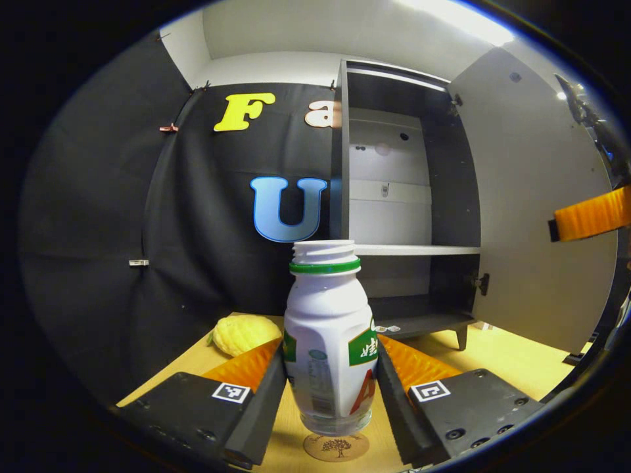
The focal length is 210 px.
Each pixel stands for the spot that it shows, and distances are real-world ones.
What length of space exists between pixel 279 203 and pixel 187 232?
0.682 feet

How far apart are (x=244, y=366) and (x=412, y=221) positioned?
31.7 cm

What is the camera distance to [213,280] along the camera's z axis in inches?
15.87

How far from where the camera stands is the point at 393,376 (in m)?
0.081

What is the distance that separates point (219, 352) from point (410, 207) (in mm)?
361

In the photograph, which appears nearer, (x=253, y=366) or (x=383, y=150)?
(x=253, y=366)

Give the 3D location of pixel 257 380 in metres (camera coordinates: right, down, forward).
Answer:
(-0.033, 0.087, 0.084)

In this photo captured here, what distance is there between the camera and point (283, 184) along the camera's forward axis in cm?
42.5

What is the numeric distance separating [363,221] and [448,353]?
0.250 meters

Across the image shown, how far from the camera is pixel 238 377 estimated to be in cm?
8.5

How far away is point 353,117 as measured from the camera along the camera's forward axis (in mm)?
326

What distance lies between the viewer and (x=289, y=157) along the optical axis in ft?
1.409

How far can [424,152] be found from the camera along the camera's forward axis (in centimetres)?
31.6

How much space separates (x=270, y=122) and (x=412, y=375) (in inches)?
22.18

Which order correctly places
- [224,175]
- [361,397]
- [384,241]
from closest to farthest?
1. [361,397]
2. [384,241]
3. [224,175]

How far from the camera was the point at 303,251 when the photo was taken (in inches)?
4.12

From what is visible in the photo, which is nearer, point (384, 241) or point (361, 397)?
point (361, 397)

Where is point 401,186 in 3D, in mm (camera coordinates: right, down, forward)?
(141, -93, 316)

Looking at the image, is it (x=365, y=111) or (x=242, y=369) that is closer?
(x=242, y=369)

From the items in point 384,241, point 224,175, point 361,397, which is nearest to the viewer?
point 361,397

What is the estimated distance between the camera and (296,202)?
420 mm

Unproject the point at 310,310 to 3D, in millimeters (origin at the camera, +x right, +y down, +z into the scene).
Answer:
(-3, 42, 99)

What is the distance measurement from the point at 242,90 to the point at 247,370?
719mm
